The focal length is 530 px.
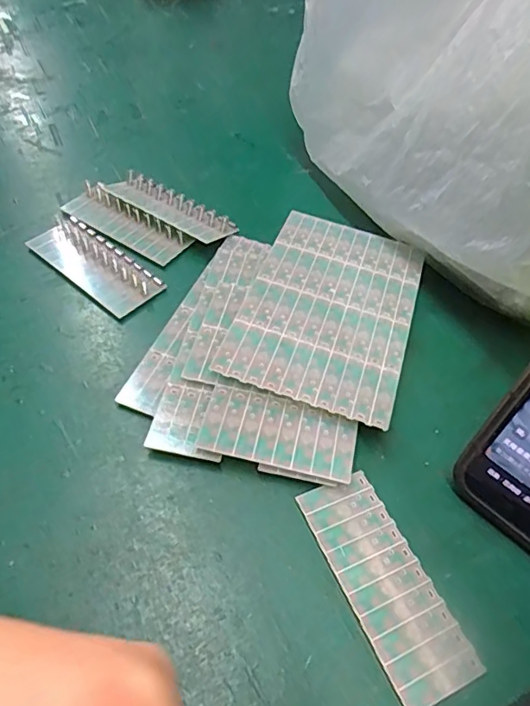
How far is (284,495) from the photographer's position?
213 mm

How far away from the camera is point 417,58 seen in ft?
0.886

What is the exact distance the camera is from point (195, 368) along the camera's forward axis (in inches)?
9.46

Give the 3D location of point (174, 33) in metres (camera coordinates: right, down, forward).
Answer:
(-0.086, -0.304, 0.502)

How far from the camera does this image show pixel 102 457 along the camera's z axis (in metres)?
0.220

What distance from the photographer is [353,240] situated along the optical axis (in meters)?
0.299

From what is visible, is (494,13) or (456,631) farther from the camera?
(494,13)

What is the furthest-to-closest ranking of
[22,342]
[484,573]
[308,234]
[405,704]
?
[308,234] > [22,342] > [484,573] > [405,704]

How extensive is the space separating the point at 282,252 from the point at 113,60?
0.984 ft

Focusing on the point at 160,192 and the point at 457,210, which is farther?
the point at 160,192

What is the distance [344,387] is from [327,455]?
0.032 meters

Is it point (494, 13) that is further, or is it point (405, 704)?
point (494, 13)

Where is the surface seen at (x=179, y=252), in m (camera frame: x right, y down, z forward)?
(-0.048, -0.057, 0.301)

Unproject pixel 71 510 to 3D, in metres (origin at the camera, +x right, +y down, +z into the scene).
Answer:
(-0.075, 0.061, 0.205)

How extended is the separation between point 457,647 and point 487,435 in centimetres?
7.5

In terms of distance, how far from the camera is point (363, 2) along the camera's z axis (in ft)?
0.878

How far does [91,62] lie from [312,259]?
315 mm

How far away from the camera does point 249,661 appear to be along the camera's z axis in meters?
0.177

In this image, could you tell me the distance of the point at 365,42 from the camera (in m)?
0.282

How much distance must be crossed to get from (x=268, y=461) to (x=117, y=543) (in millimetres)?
65

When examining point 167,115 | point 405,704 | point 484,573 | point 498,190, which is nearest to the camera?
point 405,704

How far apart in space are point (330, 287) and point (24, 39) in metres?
0.409

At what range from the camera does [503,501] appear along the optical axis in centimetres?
20.4
